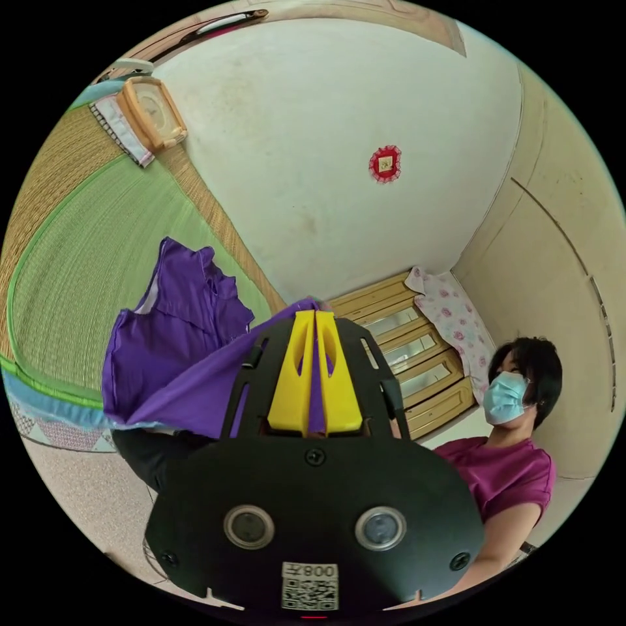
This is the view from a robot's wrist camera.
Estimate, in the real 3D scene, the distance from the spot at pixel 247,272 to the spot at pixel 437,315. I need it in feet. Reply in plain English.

About 8.8 feet, straight-line.

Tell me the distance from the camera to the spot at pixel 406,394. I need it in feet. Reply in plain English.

7.5 feet.

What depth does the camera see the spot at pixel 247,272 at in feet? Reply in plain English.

4.6 feet from the camera.

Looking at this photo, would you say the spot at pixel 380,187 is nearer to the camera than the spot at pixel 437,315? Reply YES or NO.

YES

